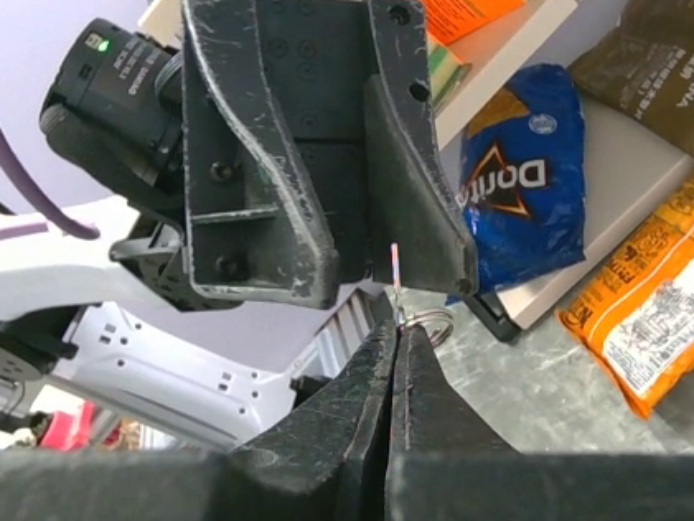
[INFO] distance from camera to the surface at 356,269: 23.0 cm
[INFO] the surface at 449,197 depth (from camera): 17.2 cm
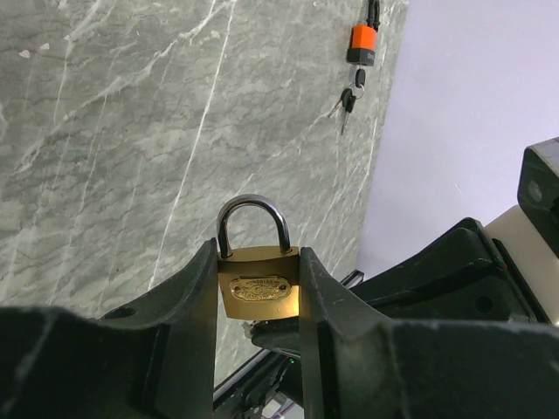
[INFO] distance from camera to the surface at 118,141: 22.8 cm
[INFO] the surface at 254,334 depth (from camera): 17.8 cm
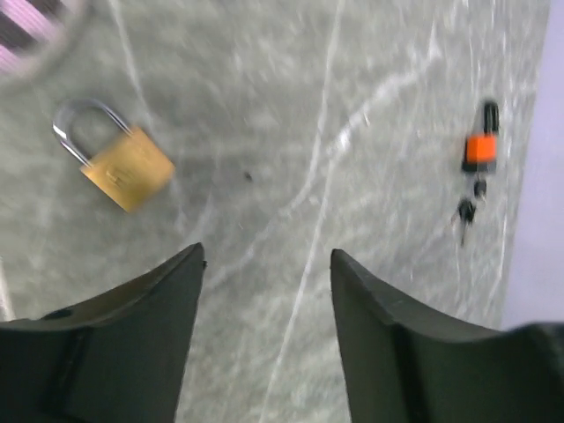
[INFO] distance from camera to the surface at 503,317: 56.4 cm
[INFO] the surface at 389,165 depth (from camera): 31.7 cm
